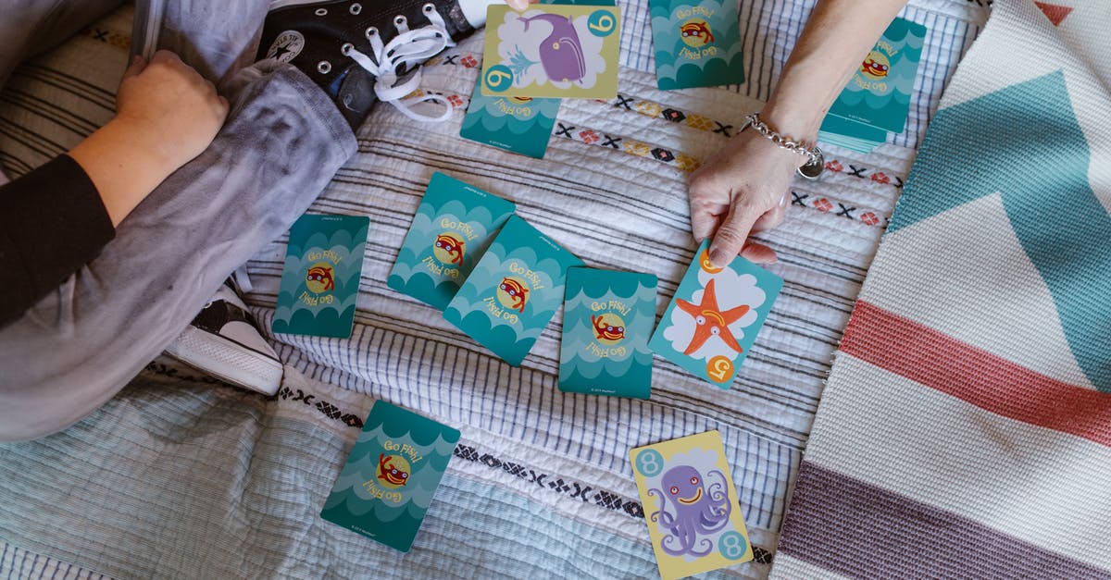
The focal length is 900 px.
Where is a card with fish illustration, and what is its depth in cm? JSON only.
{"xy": [391, 475], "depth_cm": 59.5}
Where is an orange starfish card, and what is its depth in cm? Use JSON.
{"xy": [716, 316], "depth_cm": 60.7}
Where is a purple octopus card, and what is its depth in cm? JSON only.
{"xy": [690, 506], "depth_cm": 58.0}
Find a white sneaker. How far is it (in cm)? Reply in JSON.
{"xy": [229, 344], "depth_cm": 62.2}
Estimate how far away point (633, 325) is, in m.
0.612
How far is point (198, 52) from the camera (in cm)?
64.9
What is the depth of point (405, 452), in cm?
60.1
